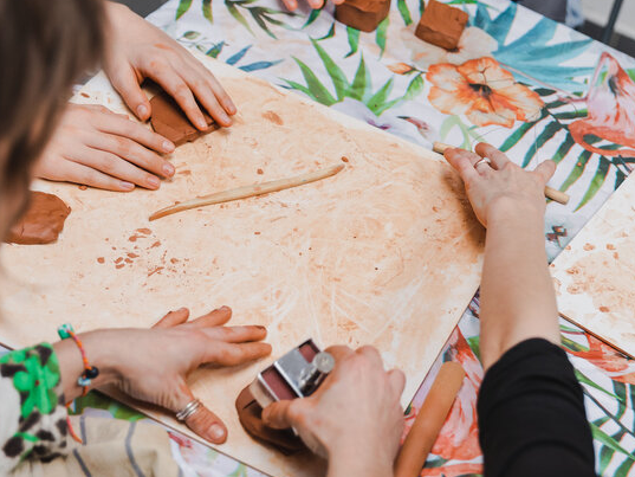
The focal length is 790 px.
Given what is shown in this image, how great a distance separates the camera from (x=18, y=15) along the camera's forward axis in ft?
1.79

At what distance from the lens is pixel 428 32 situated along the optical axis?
4.29ft

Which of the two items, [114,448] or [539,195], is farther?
[539,195]

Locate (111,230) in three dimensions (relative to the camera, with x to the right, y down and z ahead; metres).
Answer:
(-0.26, -0.01, 1.05)

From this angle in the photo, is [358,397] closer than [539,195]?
Yes

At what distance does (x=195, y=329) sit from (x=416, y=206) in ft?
1.19

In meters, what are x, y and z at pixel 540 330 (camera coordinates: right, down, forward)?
(0.26, 0.11, 0.89)

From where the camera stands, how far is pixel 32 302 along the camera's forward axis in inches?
38.6

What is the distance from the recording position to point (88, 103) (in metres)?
1.18

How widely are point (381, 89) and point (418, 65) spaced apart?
0.28 feet

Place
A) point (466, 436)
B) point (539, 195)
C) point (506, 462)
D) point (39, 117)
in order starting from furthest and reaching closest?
1. point (539, 195)
2. point (466, 436)
3. point (506, 462)
4. point (39, 117)

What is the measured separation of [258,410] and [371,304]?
21cm

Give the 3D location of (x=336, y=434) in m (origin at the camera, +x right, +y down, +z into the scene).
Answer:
(0.02, 0.21, 0.83)

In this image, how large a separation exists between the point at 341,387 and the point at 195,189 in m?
0.38

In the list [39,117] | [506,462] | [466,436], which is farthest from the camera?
[466,436]

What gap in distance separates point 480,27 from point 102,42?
0.89 m

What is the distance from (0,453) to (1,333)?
176 mm

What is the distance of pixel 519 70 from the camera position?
131cm

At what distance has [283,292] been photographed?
1.00 m

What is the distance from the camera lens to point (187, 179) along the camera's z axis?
1.11 meters

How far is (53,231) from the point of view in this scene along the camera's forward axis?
1020 millimetres

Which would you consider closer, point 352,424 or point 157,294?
point 352,424

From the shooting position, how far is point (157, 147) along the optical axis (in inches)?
44.1
